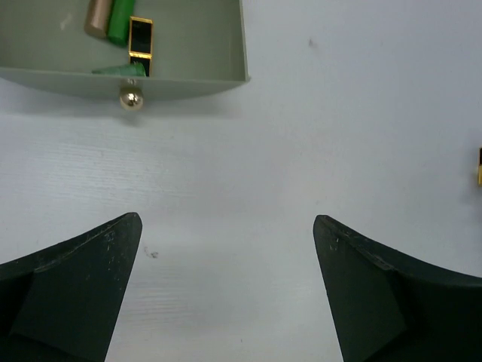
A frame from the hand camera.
Would a leftward move of the gripper carry it away from the brown tube seen at 99,10? True or false? -> false
Is the gold-edged black square tube seen at 141,28 outside the sphere of radius 60 centimeters centered on the gripper fingertips? True or false? -> false
Would moving the gripper ahead by 10 centimeters leave its fingertips short of the brown tube seen at 99,10? True or false? -> true
